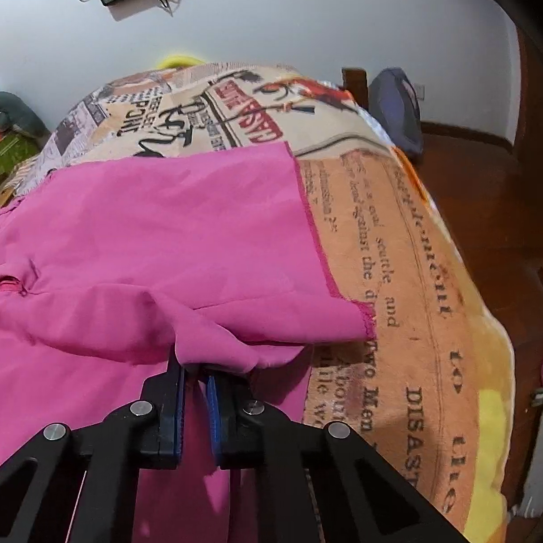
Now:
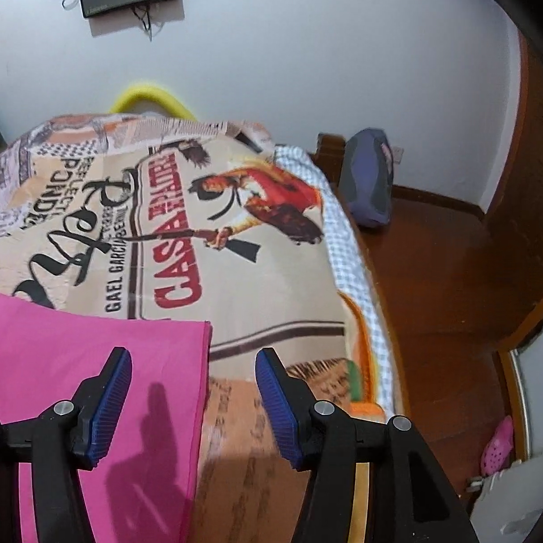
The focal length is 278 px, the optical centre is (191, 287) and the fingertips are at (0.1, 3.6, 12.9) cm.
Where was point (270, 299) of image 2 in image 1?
[332, 126]
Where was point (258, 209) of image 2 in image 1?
[308, 94]
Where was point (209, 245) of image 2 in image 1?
[279, 111]
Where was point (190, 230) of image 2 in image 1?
[263, 107]
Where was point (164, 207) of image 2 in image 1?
[239, 101]
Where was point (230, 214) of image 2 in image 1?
[289, 97]
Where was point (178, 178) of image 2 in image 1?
[241, 91]
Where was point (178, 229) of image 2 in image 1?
[254, 108]
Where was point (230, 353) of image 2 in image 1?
[313, 150]
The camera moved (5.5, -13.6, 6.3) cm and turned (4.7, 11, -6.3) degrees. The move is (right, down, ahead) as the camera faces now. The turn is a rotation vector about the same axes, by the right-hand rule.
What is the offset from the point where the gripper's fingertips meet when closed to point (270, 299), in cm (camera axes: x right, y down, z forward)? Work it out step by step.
Same point in image 1: (332, 126)
Lens distortion: too large to triangulate
Depth by eye ≈ 19.1 cm
Right of the camera ≈ 5.6 cm
Down from the camera ≈ 0.9 cm
Offset = (right, down, depth) − fingertips = (5.6, 0.9, 19.1) − (0.1, 3.6, 12.9) = (5.5, -2.7, 6.2) cm
Between the fingers? no
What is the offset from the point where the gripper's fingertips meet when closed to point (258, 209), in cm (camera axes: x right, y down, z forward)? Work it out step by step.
Same point in image 1: (308, 94)
Lens distortion: too large to triangulate
Depth by eye ≈ 25.8 cm
Right of the camera ≈ 6.6 cm
Down from the camera ≈ -7.6 cm
Offset = (right, down, depth) − fingertips = (6.6, -7.6, 25.8) − (0.1, 3.6, 12.9) = (6.5, -11.2, 12.9) cm
Between the fingers? no
